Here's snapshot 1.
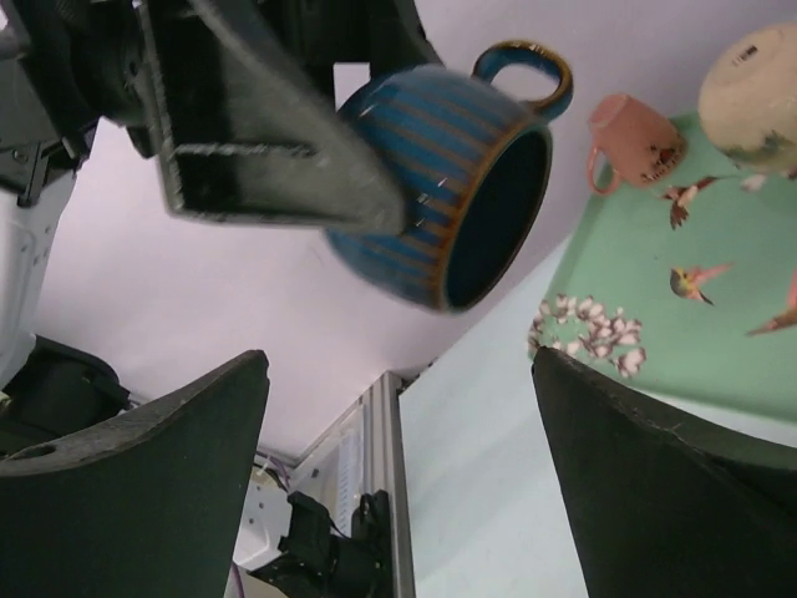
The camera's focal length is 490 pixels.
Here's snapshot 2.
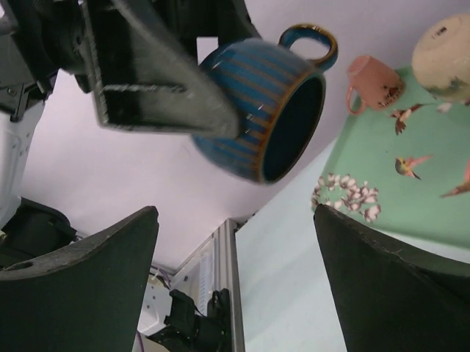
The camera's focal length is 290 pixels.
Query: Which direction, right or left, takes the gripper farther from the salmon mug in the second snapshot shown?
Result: Left
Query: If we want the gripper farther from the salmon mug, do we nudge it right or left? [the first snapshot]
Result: Left
